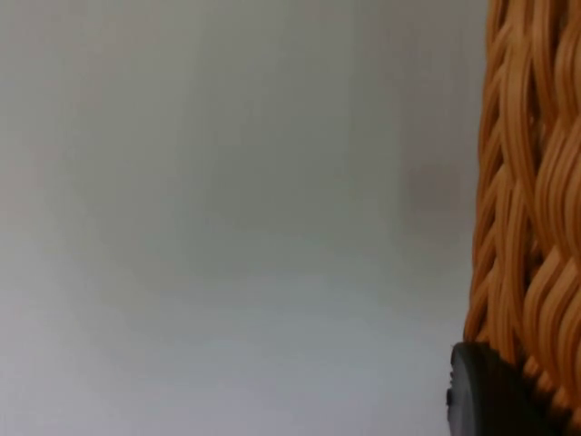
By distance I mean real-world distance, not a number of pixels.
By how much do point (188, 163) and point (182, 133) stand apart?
0.039 feet

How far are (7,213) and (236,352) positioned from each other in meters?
0.104

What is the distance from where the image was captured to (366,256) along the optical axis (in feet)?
0.839

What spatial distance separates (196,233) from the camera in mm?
222

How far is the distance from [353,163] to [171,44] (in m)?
0.090

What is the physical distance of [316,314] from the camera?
0.251m

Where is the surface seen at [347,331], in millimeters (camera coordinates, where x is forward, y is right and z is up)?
(259, 25, -48)

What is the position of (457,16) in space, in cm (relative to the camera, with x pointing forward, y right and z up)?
(25.2, 7.3, 9.5)

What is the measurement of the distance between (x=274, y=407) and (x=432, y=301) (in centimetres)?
9.3

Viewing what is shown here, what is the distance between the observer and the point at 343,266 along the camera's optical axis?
25.2 cm

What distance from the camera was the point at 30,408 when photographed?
208 millimetres

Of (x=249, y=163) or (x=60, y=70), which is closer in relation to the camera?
(x=60, y=70)

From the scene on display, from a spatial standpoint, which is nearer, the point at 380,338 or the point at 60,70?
the point at 60,70

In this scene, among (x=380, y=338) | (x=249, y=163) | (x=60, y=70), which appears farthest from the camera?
(x=380, y=338)

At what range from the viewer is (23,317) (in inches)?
7.94

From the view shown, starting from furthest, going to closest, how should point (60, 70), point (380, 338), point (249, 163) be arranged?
point (380, 338)
point (249, 163)
point (60, 70)

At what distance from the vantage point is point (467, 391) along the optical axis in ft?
0.385

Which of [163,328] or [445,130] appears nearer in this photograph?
[163,328]

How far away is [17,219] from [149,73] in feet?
0.227

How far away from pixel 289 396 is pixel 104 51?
6.37 inches

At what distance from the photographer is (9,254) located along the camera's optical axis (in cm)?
19.6

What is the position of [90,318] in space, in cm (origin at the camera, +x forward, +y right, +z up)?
(21.1, -7.7, -3.4)

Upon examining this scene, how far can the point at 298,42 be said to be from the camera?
0.736ft
